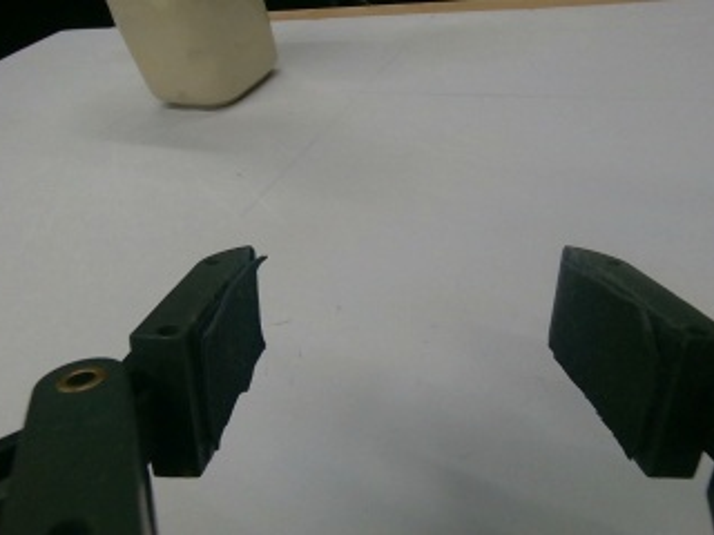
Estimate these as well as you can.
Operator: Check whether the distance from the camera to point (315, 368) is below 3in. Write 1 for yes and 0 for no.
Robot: 0
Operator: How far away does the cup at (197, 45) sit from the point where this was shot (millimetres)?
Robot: 307mm
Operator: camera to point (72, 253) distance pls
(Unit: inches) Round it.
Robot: 10in
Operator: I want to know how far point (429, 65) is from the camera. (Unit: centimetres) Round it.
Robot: 33cm
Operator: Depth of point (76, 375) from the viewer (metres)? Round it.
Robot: 0.07m
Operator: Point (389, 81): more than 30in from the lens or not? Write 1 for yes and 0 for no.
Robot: 0
